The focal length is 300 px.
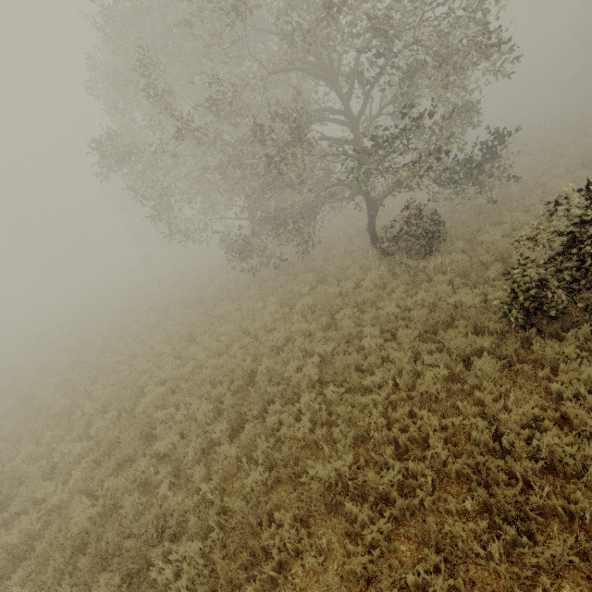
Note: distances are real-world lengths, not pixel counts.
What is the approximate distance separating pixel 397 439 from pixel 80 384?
527 inches

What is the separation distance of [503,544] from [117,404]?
10388mm

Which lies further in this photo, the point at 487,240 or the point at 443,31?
the point at 487,240

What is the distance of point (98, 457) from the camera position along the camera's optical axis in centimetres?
800

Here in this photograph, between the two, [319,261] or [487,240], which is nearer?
[487,240]

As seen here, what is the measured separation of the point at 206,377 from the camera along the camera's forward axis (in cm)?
906

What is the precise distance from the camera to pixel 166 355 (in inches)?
485

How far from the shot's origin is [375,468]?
16.1 ft

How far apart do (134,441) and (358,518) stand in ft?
20.4

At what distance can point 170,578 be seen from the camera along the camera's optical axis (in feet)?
15.1

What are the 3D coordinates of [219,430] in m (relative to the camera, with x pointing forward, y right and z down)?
(7.00, -1.80, 3.18)

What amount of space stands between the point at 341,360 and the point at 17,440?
38.8 ft

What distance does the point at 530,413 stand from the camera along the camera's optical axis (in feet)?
17.1

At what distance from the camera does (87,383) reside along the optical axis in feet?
41.9

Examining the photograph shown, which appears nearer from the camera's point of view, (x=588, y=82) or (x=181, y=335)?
(x=181, y=335)

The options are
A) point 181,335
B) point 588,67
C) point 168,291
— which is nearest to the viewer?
point 181,335

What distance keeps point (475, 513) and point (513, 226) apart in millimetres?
11773

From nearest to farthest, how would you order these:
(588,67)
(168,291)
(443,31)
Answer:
(443,31), (168,291), (588,67)

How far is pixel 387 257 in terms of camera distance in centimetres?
1289
